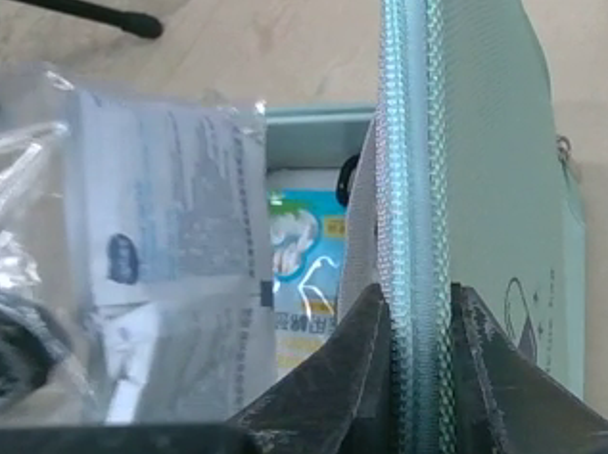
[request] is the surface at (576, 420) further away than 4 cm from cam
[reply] yes
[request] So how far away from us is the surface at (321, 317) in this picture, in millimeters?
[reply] Looks like 446 mm.
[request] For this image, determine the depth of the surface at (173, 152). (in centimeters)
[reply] About 18.3 cm.
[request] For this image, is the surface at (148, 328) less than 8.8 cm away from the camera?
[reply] no
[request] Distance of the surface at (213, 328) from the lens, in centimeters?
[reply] It's about 18.7 cm away.
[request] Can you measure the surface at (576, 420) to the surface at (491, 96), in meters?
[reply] Best guess: 0.093 m.
